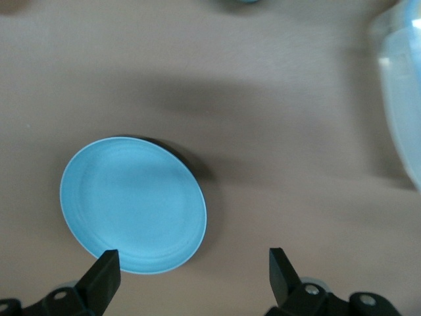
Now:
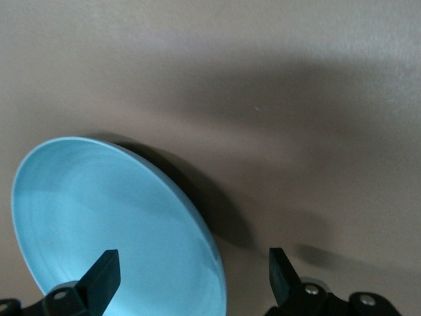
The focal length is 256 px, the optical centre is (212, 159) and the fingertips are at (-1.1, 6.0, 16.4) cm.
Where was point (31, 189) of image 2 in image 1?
[71, 187]
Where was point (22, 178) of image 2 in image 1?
[67, 180]
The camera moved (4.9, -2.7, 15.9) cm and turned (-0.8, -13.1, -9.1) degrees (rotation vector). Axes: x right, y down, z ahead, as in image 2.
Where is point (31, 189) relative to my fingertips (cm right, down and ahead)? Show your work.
Match in image 1: (71, 187)
Lens distortion: small
With the camera's turn undone = (71, 187) rotated by (0.8, 13.1, 9.1) degrees = (138, 165)
Shift in x = 138 - 31 = 107 px
Pixels from centre = 138 - 212 = -74 px
Depth = (focal length * move right - pixels from centre * move ahead) / shift = (256 * 4.9 - (-74) * 15.9) / 107 = (1254.4 - (-1176.6)) / 107 = 2431 / 107 = 22.7 cm
Right of the camera ~ -16.3 cm
Down from the camera ~ 2.8 cm
Offset = (right, down, depth) - fingertips = (-16.3, 2.8, 22.7) - (-1.1, 6.0, 16.4) = (-15.2, -3.2, 6.3) cm
Is that point where the fingertips would close? no
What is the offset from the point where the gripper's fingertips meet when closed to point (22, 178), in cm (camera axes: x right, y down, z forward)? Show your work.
Match in image 1: (67, 180)
Lens distortion: small
With the camera's turn undone = (67, 180) rotated by (0.8, 13.1, 9.1) degrees = (135, 158)
Shift in x = 135 - 22 = 113 px
Pixels from centre = 135 - 212 = -77 px
Depth = (focal length * move right - pixels from centre * move ahead) / shift = (256 * 4.9 - (-77) * 15.9) / 113 = (1254.4 - (-1224.3)) / 113 = 2478.7 / 113 = 21.9 cm
Right of the camera ~ -16.5 cm
Down from the camera ~ 1.7 cm
Offset = (right, down, depth) - fingertips = (-16.5, 1.7, 21.9) - (-1.1, 6.0, 16.4) = (-15.4, -4.3, 5.5) cm
Is that point where the fingertips would close? no
